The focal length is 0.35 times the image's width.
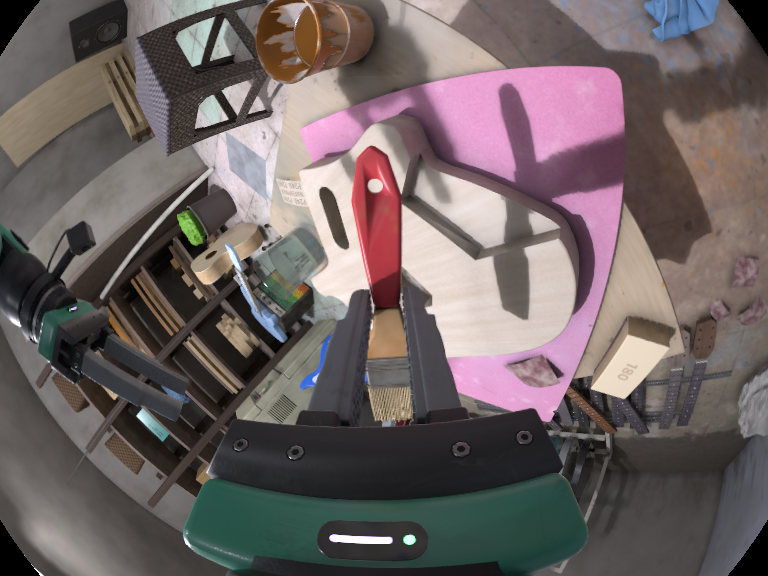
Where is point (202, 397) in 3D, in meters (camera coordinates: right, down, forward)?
(-1.492, 0.900, 1.746)

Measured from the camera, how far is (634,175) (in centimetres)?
33.9

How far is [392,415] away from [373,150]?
0.198 meters

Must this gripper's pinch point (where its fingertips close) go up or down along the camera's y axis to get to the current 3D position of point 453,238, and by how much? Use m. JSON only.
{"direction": "up", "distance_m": 0.055}

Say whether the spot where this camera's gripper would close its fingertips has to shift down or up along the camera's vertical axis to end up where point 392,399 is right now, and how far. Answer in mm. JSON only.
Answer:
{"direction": "down", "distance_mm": 80}

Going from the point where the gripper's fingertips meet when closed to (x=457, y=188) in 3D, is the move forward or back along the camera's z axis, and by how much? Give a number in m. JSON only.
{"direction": "forward", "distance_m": 0.055}

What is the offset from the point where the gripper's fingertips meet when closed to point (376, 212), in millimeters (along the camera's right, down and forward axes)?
(-6, -47, -31)

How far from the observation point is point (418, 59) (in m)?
0.180

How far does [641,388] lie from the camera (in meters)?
0.572

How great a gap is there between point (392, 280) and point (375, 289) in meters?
0.011

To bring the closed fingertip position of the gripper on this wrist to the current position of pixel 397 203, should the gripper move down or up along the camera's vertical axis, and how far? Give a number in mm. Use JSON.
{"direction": "up", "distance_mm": 51}

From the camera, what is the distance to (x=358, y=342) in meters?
0.112

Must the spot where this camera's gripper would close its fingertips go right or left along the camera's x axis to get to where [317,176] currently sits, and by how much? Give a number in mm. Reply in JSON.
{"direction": "left", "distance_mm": 80}

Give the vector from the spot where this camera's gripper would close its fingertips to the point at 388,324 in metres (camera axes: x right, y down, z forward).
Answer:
(0.001, 0.015, 0.000)

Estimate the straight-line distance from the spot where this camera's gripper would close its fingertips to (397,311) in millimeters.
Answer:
10

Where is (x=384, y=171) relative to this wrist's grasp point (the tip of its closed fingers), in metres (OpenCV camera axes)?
(-0.002, -0.066, -0.040)

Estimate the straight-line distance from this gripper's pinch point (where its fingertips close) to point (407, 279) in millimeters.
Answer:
200

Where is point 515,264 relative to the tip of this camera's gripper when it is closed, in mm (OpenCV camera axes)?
(114, -28, 50)

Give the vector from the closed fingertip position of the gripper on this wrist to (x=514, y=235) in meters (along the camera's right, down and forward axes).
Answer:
(0.115, -0.054, 0.051)
